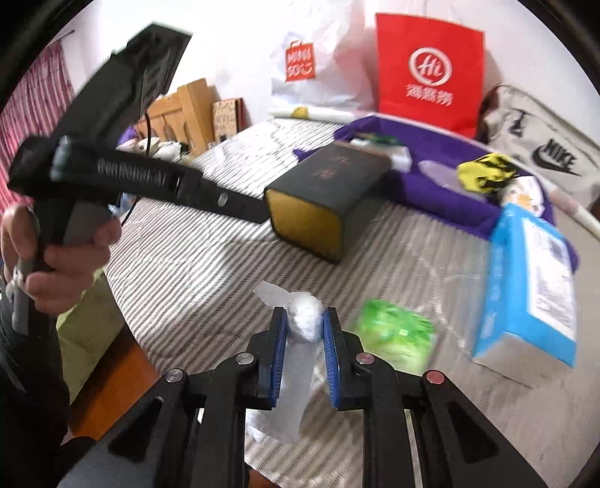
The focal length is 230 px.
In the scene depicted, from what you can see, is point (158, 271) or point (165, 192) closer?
point (165, 192)

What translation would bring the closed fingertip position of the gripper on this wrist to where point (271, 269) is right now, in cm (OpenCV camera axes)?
(-3.2, -2.3, 8.5)

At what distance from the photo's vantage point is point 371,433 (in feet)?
0.14

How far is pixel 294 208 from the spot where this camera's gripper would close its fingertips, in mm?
96

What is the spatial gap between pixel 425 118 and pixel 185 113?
0.92m

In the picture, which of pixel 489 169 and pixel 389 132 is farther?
pixel 389 132

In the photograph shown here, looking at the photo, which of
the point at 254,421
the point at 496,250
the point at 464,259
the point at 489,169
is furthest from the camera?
the point at 489,169

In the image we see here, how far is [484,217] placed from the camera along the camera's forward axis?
0.19 metres

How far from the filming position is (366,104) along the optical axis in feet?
1.41

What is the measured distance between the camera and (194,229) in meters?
0.27

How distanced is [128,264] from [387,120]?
19.25 inches

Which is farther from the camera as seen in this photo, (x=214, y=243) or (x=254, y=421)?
(x=214, y=243)

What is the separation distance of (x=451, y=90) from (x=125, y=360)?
1409 millimetres

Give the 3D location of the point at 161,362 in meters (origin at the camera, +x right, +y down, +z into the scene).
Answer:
(-0.128, 0.095, 0.161)

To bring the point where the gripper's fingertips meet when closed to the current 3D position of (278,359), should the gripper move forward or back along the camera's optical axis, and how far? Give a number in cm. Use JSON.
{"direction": "back", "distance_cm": 4.9}

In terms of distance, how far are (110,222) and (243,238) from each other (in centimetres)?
14.6

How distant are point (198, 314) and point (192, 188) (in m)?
0.14

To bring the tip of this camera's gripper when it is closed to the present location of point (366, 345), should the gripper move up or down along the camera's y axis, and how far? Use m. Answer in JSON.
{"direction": "down", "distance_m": 0.023}

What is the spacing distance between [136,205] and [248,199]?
0.35 meters

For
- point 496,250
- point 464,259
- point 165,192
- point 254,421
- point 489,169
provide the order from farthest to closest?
point 489,169
point 464,259
point 496,250
point 254,421
point 165,192

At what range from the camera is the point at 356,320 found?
6.83 inches

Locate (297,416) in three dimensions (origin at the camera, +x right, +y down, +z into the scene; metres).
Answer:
(-0.004, 0.090, 0.107)

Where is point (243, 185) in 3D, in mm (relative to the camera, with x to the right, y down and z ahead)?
(-88, -101, 315)

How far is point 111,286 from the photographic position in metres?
0.22

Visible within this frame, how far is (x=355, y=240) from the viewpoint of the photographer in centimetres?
21.4

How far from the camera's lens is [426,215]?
239 millimetres

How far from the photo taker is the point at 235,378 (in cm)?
6.5
